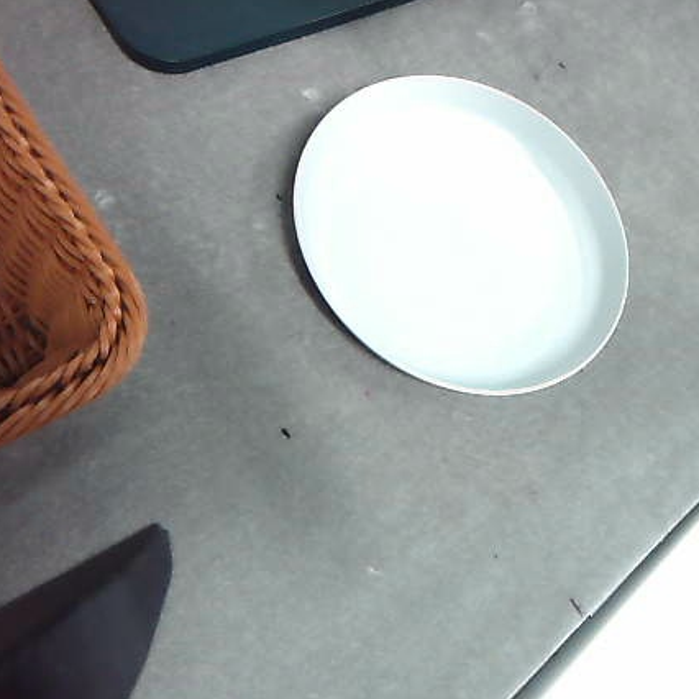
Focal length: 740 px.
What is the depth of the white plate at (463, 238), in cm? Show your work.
True size ≈ 18.7 cm
Opposite edges: (334, 108), (587, 361)
Size in the image = √((587 − 334)² + (361 − 108)²) = 358 px
Distance = focal length × true size / size in the image = 740 × 18.7 / 358 = 38.7 cm
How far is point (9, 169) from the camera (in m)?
0.28
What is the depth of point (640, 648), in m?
0.36
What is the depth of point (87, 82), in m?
0.36
